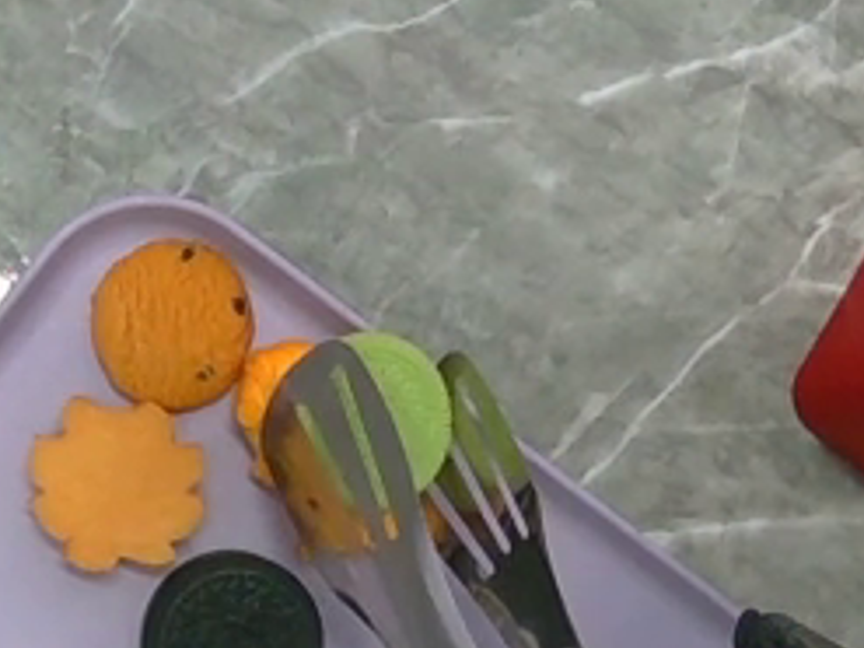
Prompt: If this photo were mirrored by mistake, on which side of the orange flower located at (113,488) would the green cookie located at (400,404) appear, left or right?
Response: Left.

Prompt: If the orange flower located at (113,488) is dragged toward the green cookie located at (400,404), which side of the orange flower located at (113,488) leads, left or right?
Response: Right.

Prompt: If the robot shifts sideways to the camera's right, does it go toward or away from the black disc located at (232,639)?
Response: Away from.

